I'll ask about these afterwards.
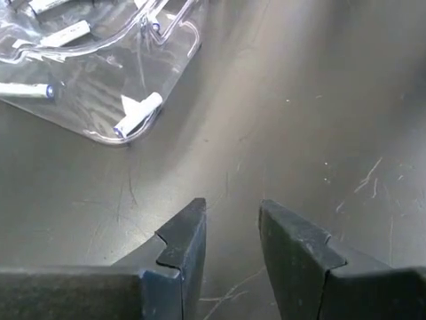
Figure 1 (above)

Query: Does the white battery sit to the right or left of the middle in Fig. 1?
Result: left
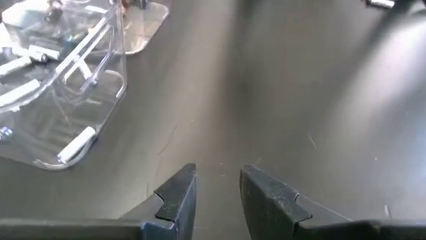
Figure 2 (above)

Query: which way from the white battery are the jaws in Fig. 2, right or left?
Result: right
